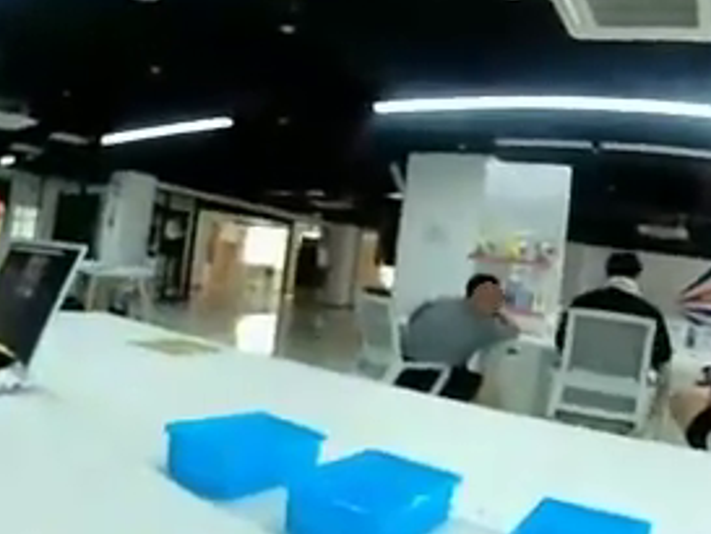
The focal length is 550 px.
Q: Using depth, how far is the point at (x=652, y=277) from the point at (x=319, y=220)?
[A] 10.6 feet
[B] 4.9 feet
[C] 2.3 feet
A: [A] 10.6 feet
Q: What's the depth of the point at (x=483, y=363) in this frame?
[A] 6.1 feet
[B] 10.8 feet
[C] 19.1 feet
A: [B] 10.8 feet
Q: Kindly provide the distance between the point at (x=261, y=264) and the point at (x=459, y=110).
[A] 7.0 feet
[B] 0.9 feet
[C] 1.8 feet
[D] 3.6 feet
A: [A] 7.0 feet
Q: Estimate the distance from the camera to the point at (x=319, y=220).
[A] 15.4 feet
[B] 10.7 feet
A: [A] 15.4 feet
Q: What's the straight distance from the point at (x=319, y=233) over to the point at (x=483, y=363)?
[A] 6.5 feet
[B] 3.9 feet
[C] 2.3 feet
A: [A] 6.5 feet
Q: depth from camera for the point at (x=652, y=277)
[A] 15.7 feet
[B] 3.6 feet
[C] 7.5 feet
A: [A] 15.7 feet
Q: Under 10 feet from the camera, the point at (x=319, y=233)?
[A] No
[B] Yes
A: [A] No
Q: Between the point at (x=459, y=110) and the point at (x=662, y=97), which is nearer the lens?
[A] the point at (x=459, y=110)
[B] the point at (x=662, y=97)
A: [B] the point at (x=662, y=97)
